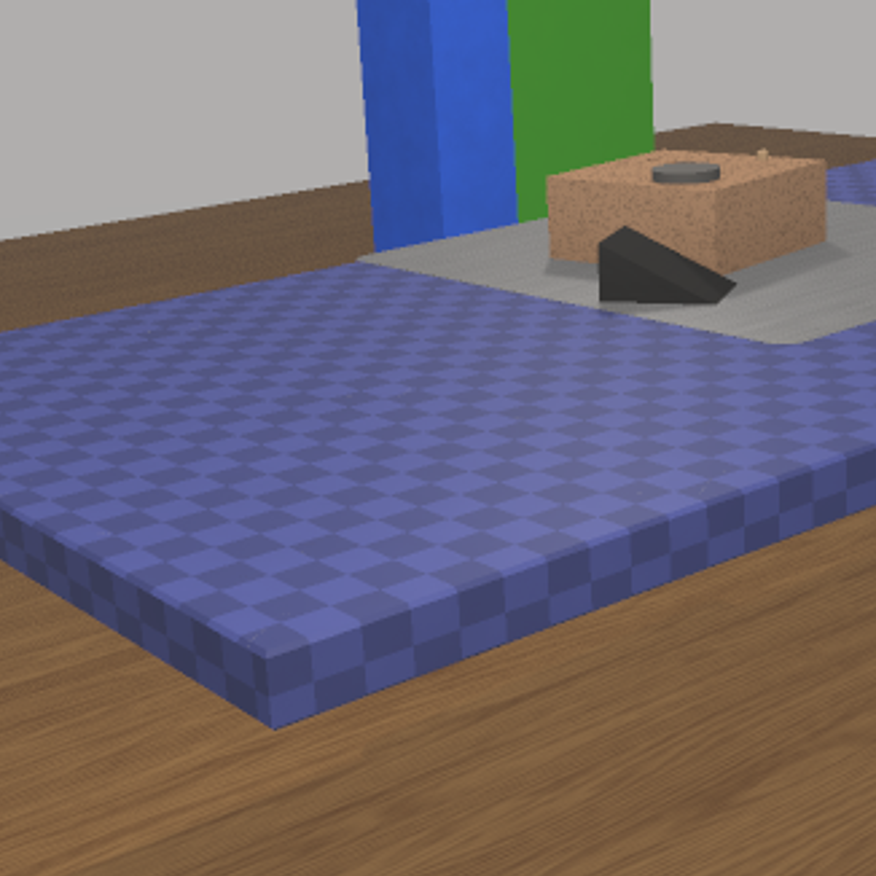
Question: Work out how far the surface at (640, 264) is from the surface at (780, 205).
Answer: 15.3 cm.

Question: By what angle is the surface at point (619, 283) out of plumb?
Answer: 0 deg.

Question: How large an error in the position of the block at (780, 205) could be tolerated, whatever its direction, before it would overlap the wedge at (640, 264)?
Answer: 1.6 cm.

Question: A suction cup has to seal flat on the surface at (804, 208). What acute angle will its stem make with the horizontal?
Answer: 0 deg.

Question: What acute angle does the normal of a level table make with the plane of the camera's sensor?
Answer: 17 deg.

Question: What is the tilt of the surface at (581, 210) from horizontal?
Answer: 90 deg.

